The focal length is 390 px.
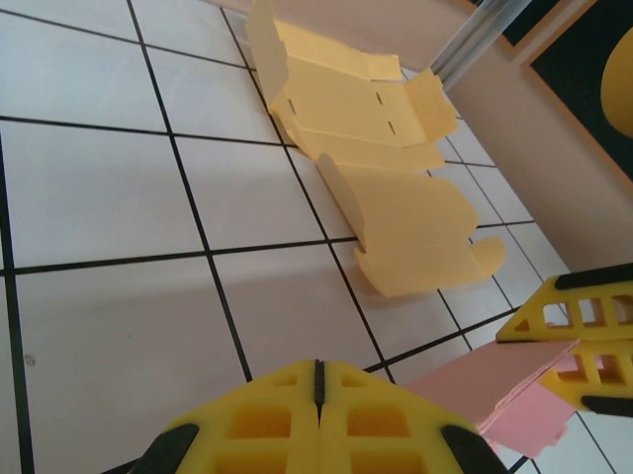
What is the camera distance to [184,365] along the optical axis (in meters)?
0.201

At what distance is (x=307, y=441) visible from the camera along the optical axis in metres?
0.058

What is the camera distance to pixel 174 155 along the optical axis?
27.4 centimetres

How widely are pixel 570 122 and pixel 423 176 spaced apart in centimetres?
29.8

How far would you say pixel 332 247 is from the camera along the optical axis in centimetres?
30.7

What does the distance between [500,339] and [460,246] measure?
23.1 centimetres

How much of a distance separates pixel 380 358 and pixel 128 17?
34.4cm

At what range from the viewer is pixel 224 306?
0.231 meters

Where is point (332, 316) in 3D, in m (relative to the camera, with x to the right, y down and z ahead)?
(0.012, 0.053, 0.270)

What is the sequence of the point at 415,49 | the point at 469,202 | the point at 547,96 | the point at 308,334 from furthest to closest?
1. the point at 415,49
2. the point at 547,96
3. the point at 469,202
4. the point at 308,334

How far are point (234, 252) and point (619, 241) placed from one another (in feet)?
1.800

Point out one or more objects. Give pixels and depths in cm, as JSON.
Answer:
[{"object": "pink paper", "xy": [495, 390], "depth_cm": 11.7}]

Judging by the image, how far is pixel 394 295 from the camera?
29.9cm

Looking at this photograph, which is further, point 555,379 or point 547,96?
point 547,96

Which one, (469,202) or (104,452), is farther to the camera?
(469,202)

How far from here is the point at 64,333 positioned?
18.1 cm

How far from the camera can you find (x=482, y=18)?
629 mm

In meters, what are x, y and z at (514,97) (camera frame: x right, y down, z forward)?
(0.323, -0.229, 0.626)
